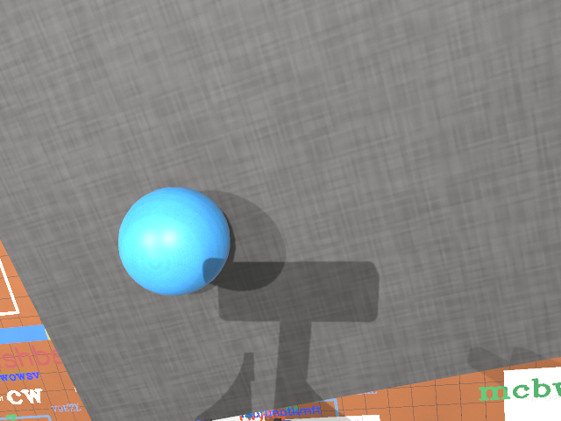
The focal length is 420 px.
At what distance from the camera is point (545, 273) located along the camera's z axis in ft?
0.762

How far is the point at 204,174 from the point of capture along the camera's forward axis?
0.778 ft

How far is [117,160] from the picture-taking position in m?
0.241

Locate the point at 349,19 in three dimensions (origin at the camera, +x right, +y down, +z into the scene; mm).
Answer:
(34, -95, 207)

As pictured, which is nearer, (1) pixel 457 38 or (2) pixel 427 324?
(1) pixel 457 38

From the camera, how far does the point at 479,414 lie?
0.263 meters

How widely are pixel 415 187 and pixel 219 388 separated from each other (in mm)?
181

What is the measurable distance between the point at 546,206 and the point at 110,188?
0.797 ft

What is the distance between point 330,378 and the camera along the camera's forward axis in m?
0.266

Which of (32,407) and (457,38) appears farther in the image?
(32,407)

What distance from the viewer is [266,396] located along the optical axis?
0.276 meters

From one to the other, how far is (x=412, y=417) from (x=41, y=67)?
12.02 inches

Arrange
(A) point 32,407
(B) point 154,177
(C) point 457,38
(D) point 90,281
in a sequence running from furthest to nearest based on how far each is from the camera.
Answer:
(A) point 32,407 → (D) point 90,281 → (B) point 154,177 → (C) point 457,38

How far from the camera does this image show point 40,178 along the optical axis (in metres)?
0.249

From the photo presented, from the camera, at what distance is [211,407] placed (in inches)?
11.13

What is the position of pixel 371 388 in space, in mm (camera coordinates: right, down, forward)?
(58, 113, 265)

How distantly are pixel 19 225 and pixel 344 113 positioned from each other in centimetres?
20.9
